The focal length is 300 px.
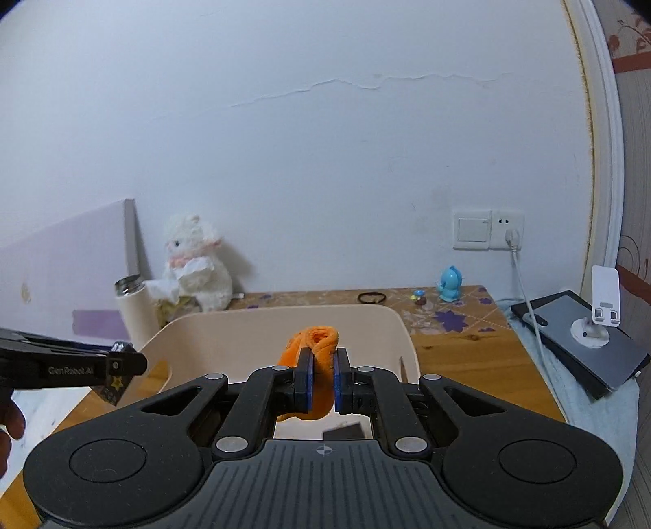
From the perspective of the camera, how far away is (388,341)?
0.346 m

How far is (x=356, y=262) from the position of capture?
2.161 ft

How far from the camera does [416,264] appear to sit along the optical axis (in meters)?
0.640

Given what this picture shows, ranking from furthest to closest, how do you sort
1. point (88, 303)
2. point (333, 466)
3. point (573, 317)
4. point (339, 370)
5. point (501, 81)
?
1. point (88, 303)
2. point (573, 317)
3. point (501, 81)
4. point (339, 370)
5. point (333, 466)

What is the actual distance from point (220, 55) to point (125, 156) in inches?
14.27

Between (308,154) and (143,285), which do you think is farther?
(308,154)

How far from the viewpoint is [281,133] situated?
0.568 m

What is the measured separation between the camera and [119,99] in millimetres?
559

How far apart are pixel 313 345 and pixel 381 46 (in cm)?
61.9

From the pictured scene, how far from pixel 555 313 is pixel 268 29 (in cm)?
87.3

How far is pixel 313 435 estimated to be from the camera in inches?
12.58

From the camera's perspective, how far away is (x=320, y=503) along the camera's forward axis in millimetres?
42

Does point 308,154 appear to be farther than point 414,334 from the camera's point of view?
Yes

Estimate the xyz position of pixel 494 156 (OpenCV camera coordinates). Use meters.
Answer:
(0.353, -0.270, 0.519)

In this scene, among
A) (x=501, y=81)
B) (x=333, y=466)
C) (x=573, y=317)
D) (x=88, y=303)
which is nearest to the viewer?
(x=333, y=466)

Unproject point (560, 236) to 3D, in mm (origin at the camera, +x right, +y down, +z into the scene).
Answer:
(559, -118, 553)

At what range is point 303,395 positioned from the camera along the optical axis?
0.091 meters

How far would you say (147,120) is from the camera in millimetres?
579

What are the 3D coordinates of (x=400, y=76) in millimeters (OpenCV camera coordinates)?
(151, -417, 486)

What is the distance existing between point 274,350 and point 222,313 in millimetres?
83

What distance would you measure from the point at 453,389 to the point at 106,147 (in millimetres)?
934

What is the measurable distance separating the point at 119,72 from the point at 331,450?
952 millimetres
